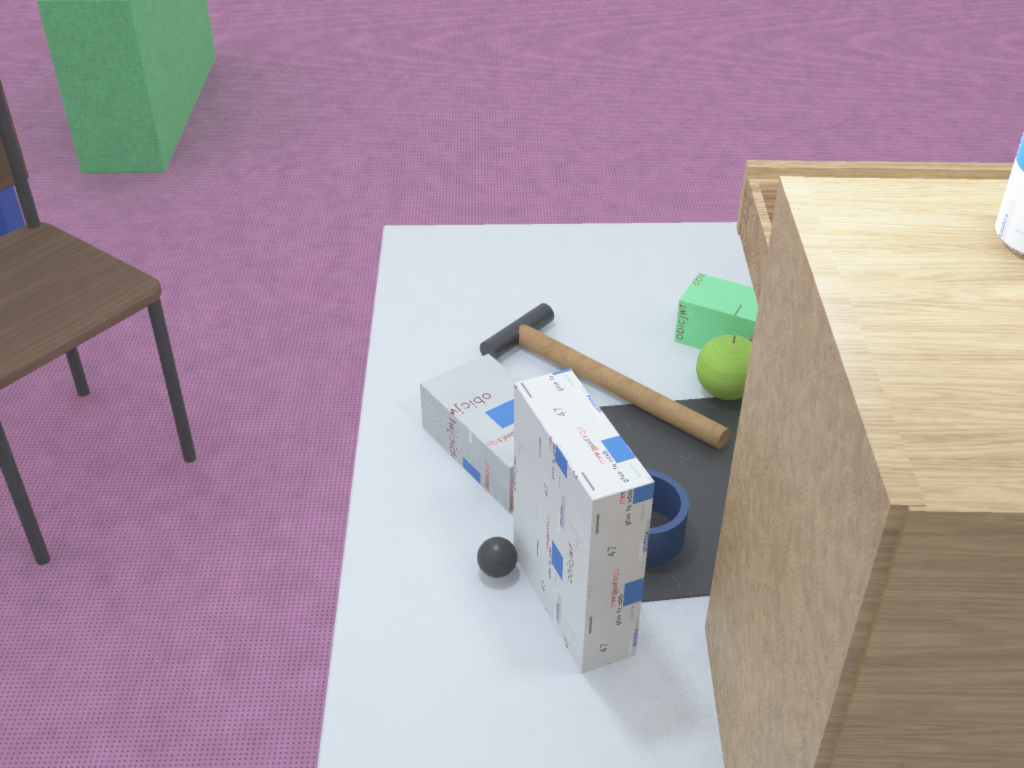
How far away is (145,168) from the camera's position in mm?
3555

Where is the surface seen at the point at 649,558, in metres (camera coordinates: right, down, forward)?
(0.134, 0.171, 1.119)

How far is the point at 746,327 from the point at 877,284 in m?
0.689

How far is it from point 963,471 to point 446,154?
3.241 meters

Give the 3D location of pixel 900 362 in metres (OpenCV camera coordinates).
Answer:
(0.209, -0.012, 0.616)

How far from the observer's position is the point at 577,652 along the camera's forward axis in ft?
3.370

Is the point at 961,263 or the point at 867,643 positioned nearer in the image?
the point at 867,643

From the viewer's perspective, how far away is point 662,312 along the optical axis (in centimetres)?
147.3

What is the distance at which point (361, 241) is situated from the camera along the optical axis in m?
3.254

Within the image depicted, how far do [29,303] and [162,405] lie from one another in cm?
53.3

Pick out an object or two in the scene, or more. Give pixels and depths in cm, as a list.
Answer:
- box (580, 517): 93.1 cm
- ball (497, 557): 109.5 cm

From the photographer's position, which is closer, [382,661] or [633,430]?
[382,661]

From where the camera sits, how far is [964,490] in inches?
21.22

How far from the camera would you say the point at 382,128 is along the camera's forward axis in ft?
12.499

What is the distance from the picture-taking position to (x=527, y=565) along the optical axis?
1109mm

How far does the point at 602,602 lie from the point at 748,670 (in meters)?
0.158

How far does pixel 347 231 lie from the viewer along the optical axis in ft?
10.815

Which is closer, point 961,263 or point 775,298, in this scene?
point 961,263
